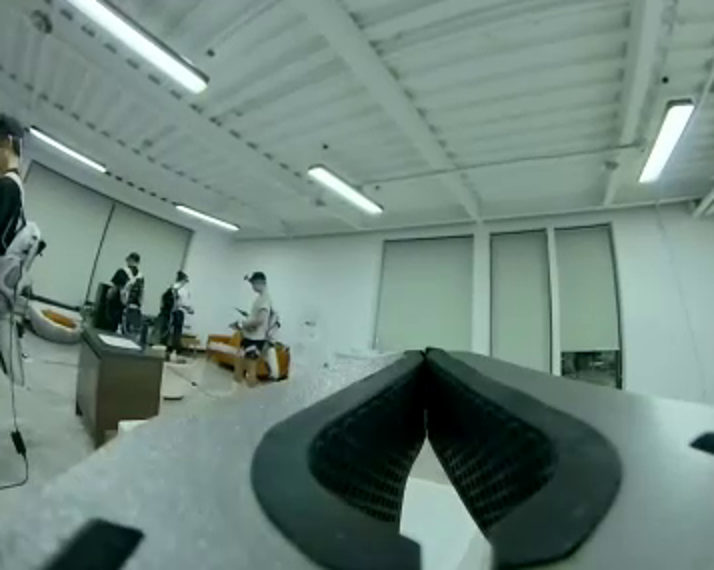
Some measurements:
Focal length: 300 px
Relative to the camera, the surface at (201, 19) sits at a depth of 143.1cm.
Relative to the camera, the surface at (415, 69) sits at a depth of 165.6cm.
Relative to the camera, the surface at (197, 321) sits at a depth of 612.3cm.
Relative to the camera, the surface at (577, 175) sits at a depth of 259.0cm.
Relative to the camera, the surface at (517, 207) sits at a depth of 343.9cm.
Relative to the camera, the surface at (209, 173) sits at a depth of 396.5cm.
